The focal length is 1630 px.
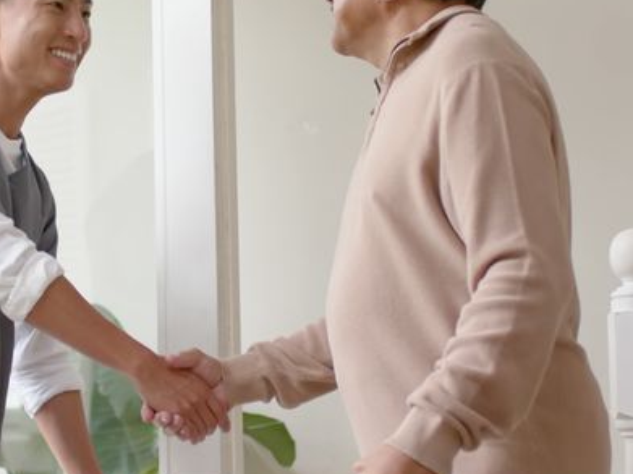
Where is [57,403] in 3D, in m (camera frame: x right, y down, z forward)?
(-0.36, 0.23, 2.25)

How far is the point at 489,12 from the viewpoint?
3405 millimetres

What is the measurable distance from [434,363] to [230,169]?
2.81ft

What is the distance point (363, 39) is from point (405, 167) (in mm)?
251

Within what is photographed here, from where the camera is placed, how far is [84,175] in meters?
2.55

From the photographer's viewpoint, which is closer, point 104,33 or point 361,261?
point 361,261

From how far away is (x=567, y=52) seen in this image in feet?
11.2

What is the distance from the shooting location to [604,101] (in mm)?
3428

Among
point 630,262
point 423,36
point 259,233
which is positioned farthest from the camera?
point 259,233

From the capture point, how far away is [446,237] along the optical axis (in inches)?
68.1

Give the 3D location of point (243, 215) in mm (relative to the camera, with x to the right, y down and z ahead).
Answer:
(-150, -43, 3375)

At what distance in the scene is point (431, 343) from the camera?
1.74 metres

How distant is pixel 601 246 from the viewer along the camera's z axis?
3398 mm

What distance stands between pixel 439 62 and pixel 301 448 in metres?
1.71

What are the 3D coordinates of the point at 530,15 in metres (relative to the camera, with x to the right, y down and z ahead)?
(0.44, -0.46, 3.43)

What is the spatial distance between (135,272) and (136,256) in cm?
3

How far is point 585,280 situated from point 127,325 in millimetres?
1216

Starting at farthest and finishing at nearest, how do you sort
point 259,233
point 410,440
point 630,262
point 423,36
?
point 259,233 → point 630,262 → point 423,36 → point 410,440

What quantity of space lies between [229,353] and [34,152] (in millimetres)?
465

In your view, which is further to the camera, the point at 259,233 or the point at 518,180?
the point at 259,233

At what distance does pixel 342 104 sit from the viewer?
339 cm

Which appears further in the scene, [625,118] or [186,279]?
[625,118]

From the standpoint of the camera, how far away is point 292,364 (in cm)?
218
